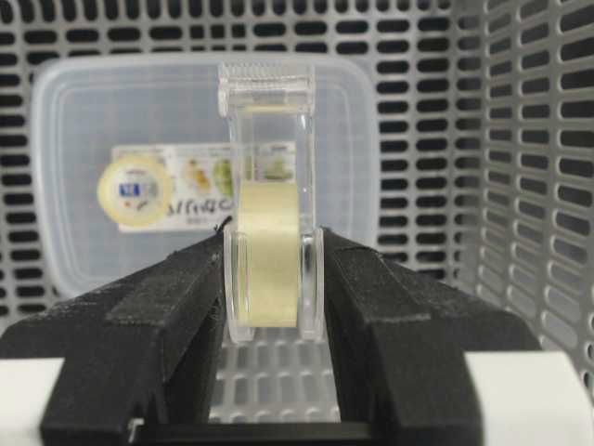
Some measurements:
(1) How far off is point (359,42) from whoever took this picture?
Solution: 0.427 metres
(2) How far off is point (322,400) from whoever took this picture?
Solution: 0.409 metres
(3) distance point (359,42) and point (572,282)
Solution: 0.217 metres
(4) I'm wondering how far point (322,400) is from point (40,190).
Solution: 0.231 metres
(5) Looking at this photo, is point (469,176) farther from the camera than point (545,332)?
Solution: yep
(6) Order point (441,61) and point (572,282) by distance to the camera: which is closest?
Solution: point (572,282)
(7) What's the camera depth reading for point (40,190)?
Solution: 0.355 metres
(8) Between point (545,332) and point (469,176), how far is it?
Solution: 0.128 metres
